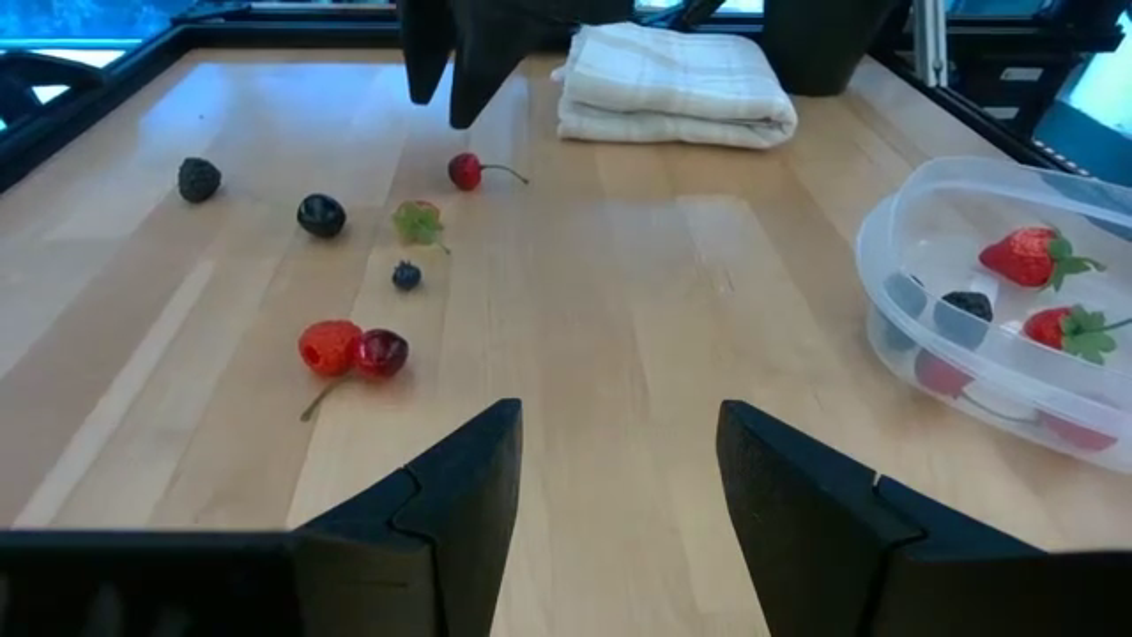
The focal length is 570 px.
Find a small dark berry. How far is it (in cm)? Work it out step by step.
Location: (198, 176)
Endpoints: (199, 158), (199, 202)
Apparent size = 202 − 158 = 44 px
Real size ≈ 2.7 cm
Distance = focal length × real size ÷ apparent size = 570 × 2.7 ÷ 44 = 35.0 cm
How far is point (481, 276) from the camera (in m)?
0.309
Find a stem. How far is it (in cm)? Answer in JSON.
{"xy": [331, 386], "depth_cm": 24.8}
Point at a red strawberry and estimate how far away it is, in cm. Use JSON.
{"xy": [1032, 257], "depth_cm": 30.0}
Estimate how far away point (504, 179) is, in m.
0.388
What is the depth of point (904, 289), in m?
0.245
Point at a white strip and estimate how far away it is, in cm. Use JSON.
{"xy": [103, 418], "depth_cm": 23.1}
